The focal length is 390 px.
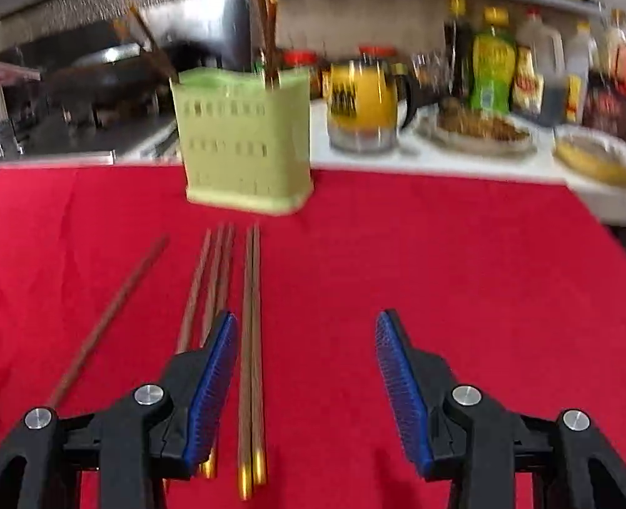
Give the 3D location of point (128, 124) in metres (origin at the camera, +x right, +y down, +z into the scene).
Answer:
(-0.374, -0.258, 0.684)

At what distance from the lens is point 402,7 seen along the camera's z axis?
2.299ft

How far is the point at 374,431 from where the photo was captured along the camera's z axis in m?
0.199

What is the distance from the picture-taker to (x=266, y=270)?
321 mm

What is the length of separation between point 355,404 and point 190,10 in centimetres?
91.6

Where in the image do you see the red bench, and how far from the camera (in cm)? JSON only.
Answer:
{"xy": [457, 297], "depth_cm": 28.6}

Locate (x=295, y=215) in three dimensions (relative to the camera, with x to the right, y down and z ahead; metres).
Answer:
(-0.018, -0.039, 0.393)

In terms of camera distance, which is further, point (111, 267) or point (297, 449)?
point (111, 267)

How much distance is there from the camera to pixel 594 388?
0.199 m

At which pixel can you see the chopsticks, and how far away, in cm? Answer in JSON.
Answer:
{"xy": [251, 348], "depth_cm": 24.6}

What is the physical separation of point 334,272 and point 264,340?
89 mm

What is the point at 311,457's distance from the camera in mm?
186

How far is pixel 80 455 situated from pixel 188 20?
0.962m

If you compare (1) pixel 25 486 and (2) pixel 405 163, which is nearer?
(1) pixel 25 486

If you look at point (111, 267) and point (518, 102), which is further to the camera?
point (518, 102)

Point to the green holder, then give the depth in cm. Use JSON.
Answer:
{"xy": [244, 144], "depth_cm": 36.8}

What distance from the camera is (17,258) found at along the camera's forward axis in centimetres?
32.8

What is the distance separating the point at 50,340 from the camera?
24.3 centimetres

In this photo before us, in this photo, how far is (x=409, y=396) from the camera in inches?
3.21

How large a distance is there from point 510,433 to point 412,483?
13.6cm
